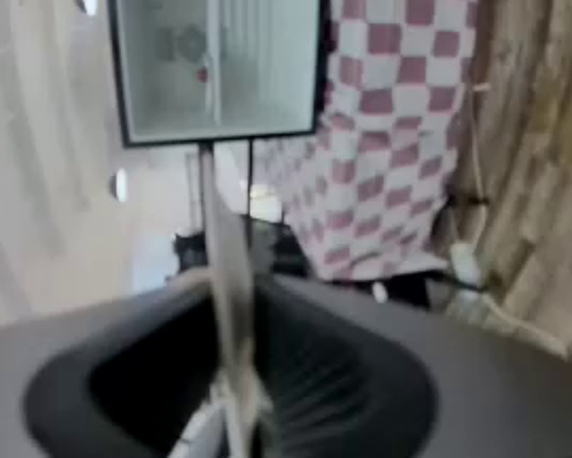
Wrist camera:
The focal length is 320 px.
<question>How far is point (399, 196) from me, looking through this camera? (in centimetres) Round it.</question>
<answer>86</answer>
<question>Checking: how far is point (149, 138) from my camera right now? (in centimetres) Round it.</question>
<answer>63</answer>
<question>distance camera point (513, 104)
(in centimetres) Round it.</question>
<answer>97</answer>
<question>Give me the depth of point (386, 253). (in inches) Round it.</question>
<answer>39</answer>
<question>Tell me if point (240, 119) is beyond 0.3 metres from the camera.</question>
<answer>Yes.</answer>
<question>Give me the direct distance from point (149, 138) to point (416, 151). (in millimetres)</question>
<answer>642</answer>
